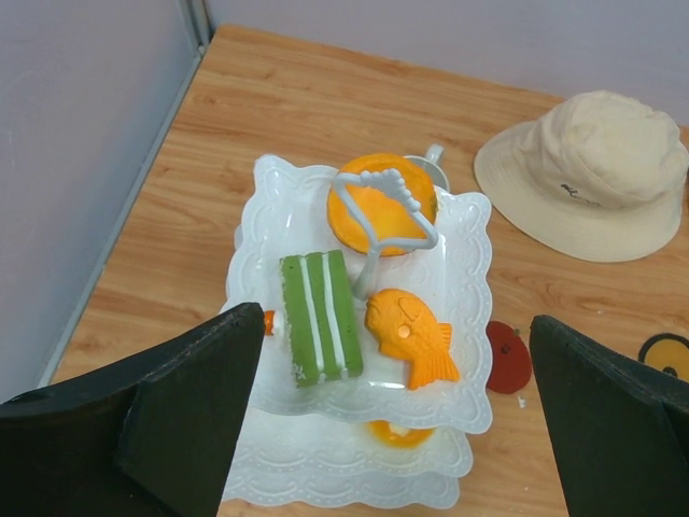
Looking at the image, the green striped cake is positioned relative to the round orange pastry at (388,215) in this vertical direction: down.
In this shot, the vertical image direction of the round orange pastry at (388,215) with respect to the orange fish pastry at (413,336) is up.
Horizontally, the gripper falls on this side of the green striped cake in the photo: right
